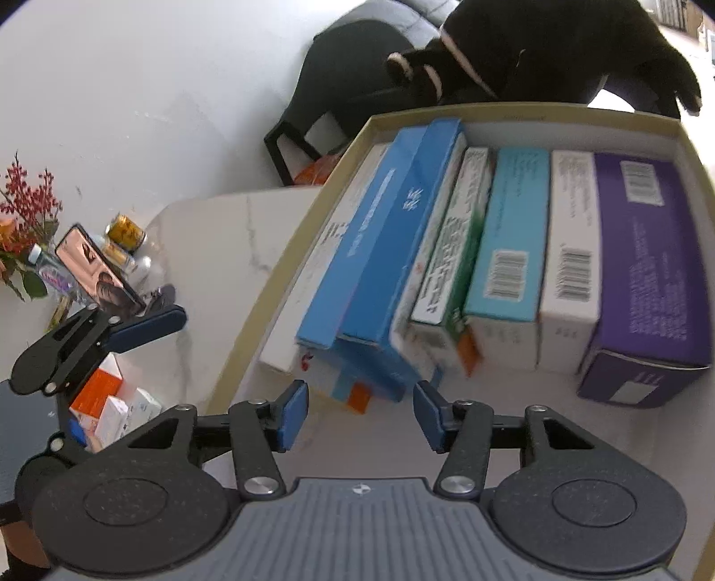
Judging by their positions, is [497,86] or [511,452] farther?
[497,86]

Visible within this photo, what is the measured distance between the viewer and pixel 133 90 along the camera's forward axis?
531 millimetres

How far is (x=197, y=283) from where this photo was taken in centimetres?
43.2

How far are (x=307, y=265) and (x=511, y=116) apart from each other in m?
0.17

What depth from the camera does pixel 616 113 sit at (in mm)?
136

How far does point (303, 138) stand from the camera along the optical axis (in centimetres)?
96.4

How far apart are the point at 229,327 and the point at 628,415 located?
379 mm

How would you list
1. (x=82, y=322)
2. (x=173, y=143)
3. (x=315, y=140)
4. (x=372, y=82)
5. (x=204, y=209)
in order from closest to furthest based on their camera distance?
(x=82, y=322), (x=204, y=209), (x=173, y=143), (x=372, y=82), (x=315, y=140)

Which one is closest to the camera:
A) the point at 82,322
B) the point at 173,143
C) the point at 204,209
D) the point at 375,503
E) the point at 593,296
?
the point at 375,503

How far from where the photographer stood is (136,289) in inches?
20.86

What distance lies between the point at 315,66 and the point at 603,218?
0.99 metres

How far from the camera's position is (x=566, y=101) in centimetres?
50.5

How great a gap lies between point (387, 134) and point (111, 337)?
0.791 ft

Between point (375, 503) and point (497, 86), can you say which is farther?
point (497, 86)

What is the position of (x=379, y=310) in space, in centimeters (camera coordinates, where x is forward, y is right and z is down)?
(15.2, 0.8, 0.1)

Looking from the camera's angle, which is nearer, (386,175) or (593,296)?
(593,296)

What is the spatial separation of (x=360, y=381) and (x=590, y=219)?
167 mm

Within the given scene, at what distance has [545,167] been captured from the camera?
0.592 ft

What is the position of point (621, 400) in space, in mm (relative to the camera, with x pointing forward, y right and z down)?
(148, 155, 55)

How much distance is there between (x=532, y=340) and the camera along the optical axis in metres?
0.16

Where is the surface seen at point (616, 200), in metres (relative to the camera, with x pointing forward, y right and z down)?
(0.143, 0.146, -0.062)

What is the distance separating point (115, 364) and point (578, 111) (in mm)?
649

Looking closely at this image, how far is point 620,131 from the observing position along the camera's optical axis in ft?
0.47
